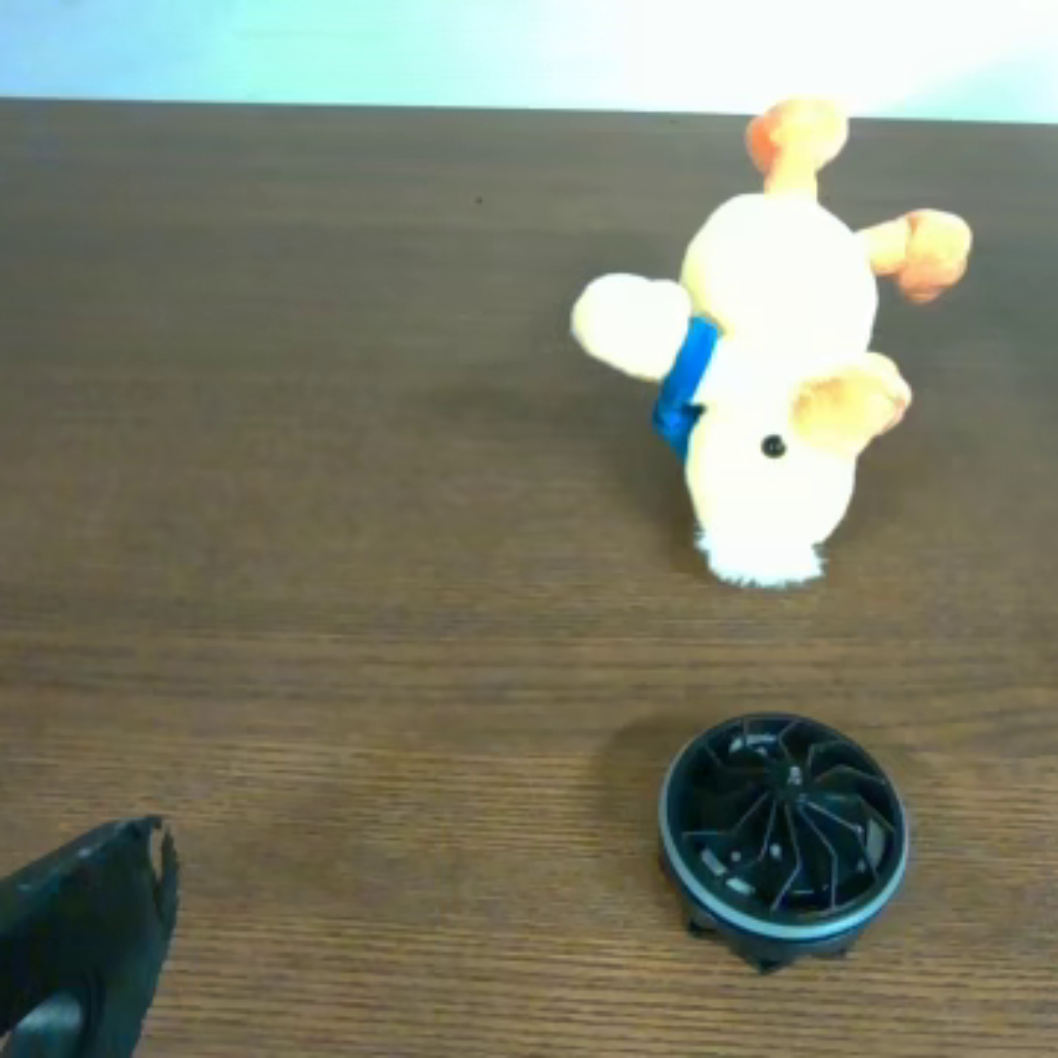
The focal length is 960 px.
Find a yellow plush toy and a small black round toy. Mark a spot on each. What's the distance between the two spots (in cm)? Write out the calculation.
Yellow plush toy: pixel (783, 395), depth ~ 26.7 cm
Small black round toy: pixel (783, 809), depth ~ 19.8 cm
Difference across the image ~ 9.6 cm
Depth difference = 26.7 - 19.8 = 6.9 cm
Total distance = sqrt(difference across the image**2 + depth difference**2) = sqrt(9.6**2 + 6.9**2) = 11.8 cm
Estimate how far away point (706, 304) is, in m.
0.29
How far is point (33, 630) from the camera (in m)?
0.26
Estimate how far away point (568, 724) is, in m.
0.24
